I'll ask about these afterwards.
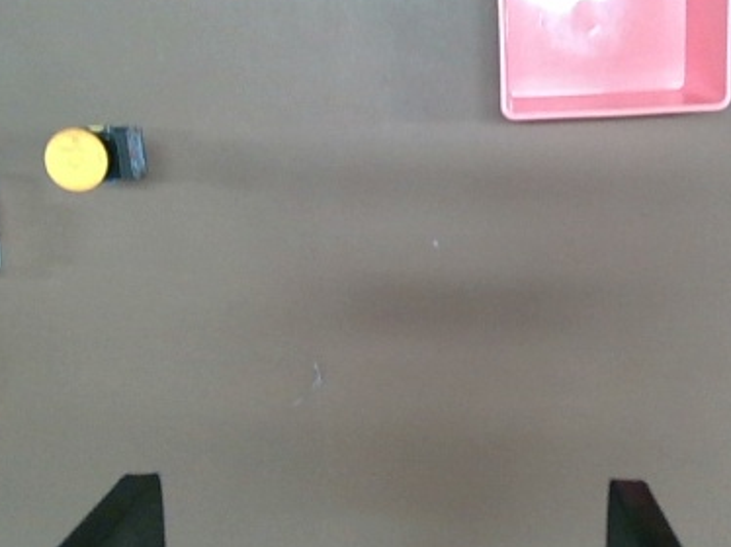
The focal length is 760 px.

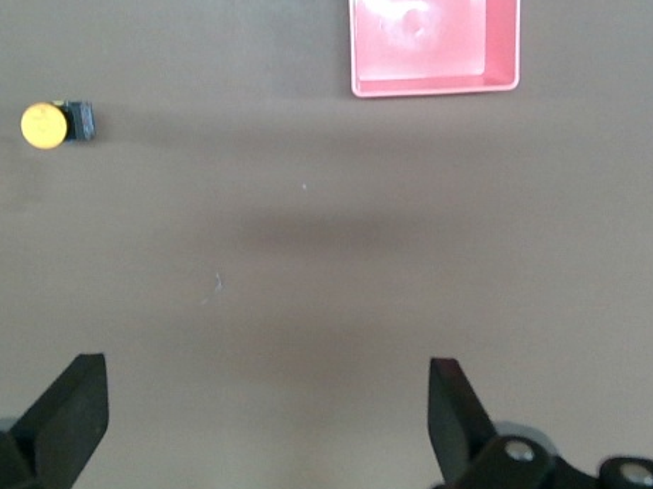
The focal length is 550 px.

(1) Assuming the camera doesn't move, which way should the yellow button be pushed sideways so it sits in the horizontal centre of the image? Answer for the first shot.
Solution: right
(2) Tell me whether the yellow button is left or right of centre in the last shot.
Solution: left
